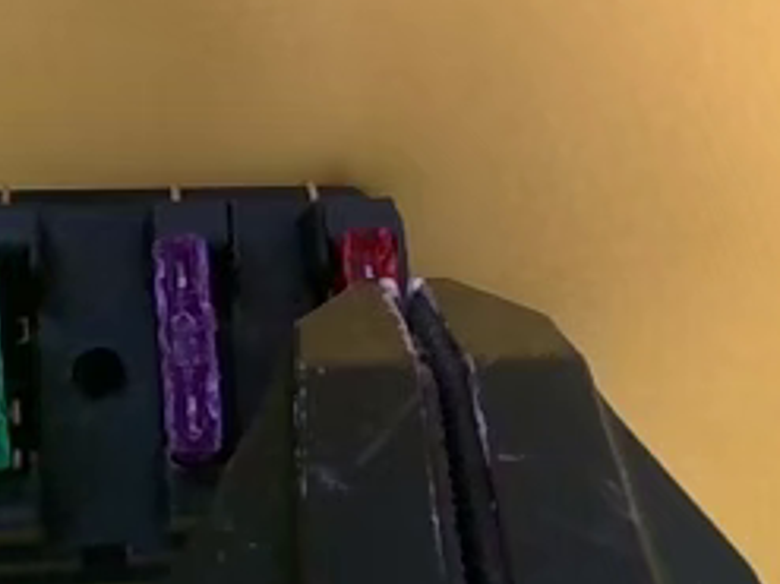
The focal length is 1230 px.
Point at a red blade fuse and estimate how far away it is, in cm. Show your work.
Pixel: (187, 323)
Endpoints: (180, 235), (196, 461)
Size in the image = √((196 − 180)² + (461 − 235)²) = 227 px
True size ≈ 2.4 cm
Depth = focal length × true size ÷ size in the image = 1230 × 2.4 ÷ 227 = 13.0 cm
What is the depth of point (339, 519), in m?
0.065
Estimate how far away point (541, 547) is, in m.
0.065
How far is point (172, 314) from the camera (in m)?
0.128
